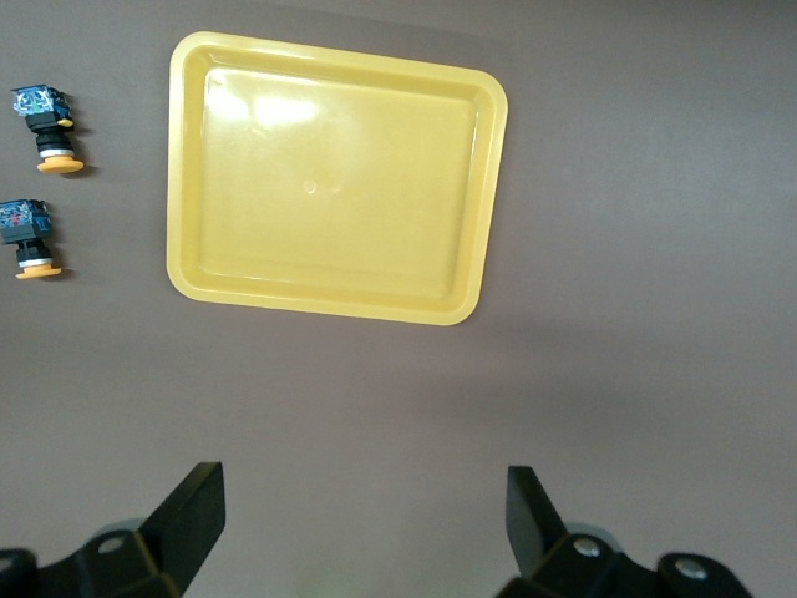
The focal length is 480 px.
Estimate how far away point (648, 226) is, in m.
0.545
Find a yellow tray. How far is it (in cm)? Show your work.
Pixel: (333, 173)
Endpoints: (170, 161), (492, 205)
Apparent span = sqrt((492 - 170)^2 + (205 - 161)^2) = 325 px
Real span: about 33.5 cm
Depth = focal length * real span / apparent span = 480 * 33.5 / 325 = 49.5 cm
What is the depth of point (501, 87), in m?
0.506
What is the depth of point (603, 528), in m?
0.626
